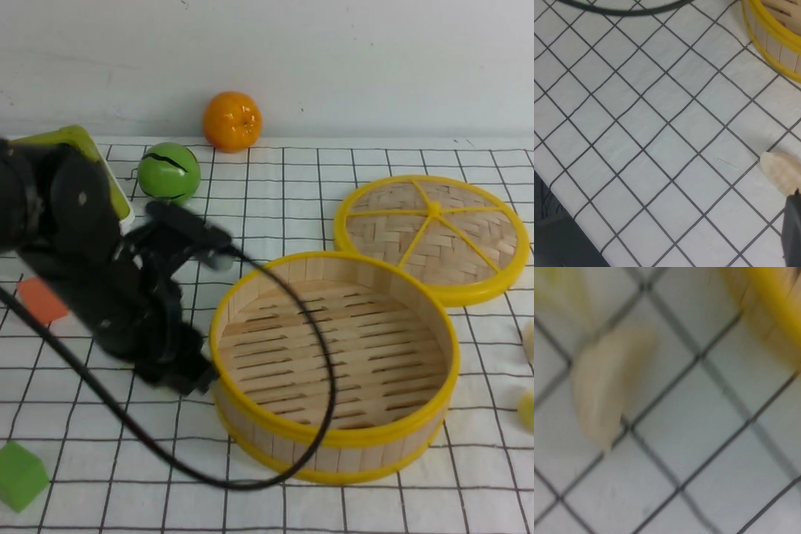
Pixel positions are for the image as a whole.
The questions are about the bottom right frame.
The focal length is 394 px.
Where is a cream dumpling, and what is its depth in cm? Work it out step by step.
Position in the image: (608, 385)
Edge pixels: (582, 432), (630, 321)
Apparent span = √((630 - 582)² + (432 - 321)²) = 121 px
Real span ≈ 5.9 cm
Distance from the camera = focal length × real span / apparent span = 394 × 5.9 / 121 = 19.2 cm
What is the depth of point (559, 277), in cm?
17.8
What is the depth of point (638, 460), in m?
0.20
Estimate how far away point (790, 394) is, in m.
0.20
